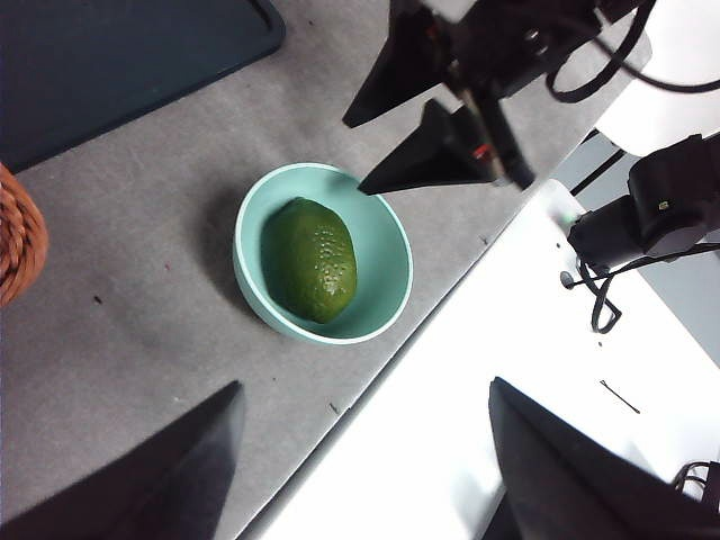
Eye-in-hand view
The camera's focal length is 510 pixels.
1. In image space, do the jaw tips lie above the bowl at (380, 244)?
no
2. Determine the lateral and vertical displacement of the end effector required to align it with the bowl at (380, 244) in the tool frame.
right by 0.008 m; down by 0.038 m
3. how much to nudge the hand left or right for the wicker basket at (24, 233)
left by 0.154 m
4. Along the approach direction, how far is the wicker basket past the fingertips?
0.114 m
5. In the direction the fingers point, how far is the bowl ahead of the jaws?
0.240 m
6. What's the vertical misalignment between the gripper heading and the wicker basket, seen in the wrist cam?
up by 0.007 m
